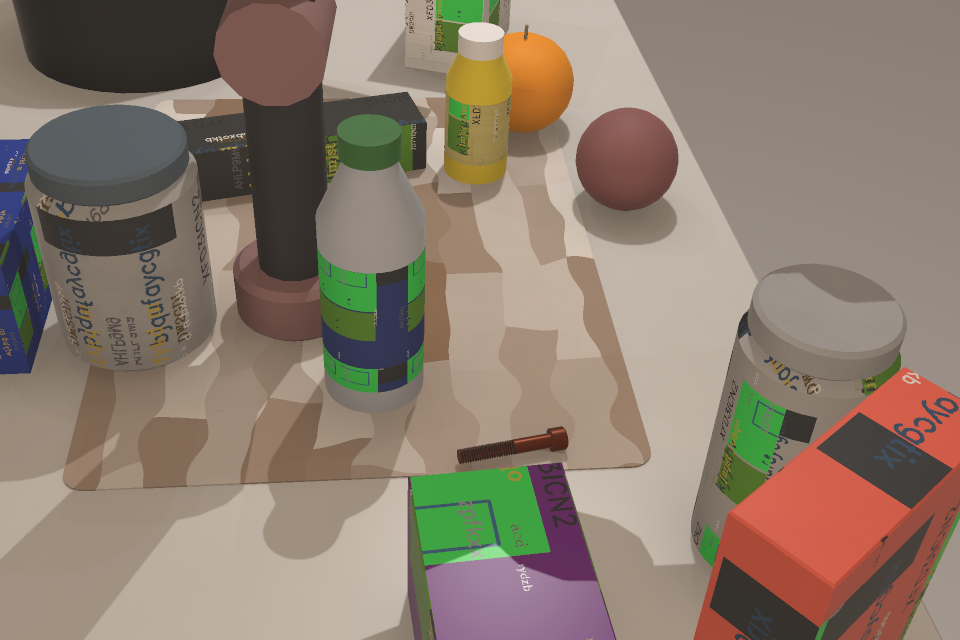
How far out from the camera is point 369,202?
1.734ft

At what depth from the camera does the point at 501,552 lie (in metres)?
0.437

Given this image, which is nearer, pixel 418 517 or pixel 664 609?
pixel 418 517

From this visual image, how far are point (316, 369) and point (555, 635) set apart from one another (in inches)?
10.38

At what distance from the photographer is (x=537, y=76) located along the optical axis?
2.605 ft

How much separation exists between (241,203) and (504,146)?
7.19 inches

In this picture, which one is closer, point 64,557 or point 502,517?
point 502,517

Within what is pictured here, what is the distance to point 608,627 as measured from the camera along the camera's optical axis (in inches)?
16.25

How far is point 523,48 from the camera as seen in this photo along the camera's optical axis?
799 mm

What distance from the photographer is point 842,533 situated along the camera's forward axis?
0.321 m

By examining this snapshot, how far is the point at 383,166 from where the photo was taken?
1.714 feet

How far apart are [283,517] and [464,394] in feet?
0.410

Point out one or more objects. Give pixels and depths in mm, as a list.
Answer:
- jar (121, 235): 558 mm
- bolt (516, 446): 576 mm

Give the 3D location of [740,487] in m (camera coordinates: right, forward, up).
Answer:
(0.113, 0.488, -0.073)

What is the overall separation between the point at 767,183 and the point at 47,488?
2071 millimetres

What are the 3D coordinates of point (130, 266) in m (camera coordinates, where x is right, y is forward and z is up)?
(-0.177, 0.570, 0.027)

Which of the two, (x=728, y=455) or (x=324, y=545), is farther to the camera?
(x=324, y=545)

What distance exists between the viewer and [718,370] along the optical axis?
25.34 inches
